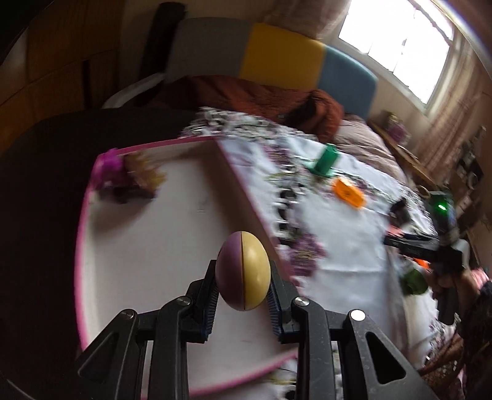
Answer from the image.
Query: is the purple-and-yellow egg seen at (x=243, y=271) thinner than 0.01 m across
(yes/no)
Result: no
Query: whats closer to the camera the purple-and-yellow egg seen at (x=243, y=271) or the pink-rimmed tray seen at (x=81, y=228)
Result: the purple-and-yellow egg
